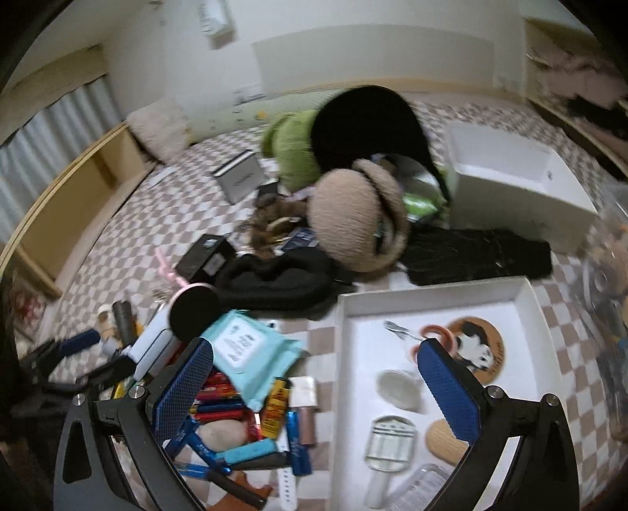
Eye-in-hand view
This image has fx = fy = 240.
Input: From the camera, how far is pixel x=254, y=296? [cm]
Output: 33.6
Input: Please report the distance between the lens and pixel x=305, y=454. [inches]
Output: 8.5
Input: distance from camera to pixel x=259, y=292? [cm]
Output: 33.9
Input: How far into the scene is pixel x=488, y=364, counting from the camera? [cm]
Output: 22.2
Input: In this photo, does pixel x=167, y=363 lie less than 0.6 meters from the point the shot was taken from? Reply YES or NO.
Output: YES
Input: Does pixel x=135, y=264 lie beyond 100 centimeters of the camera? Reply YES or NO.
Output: NO
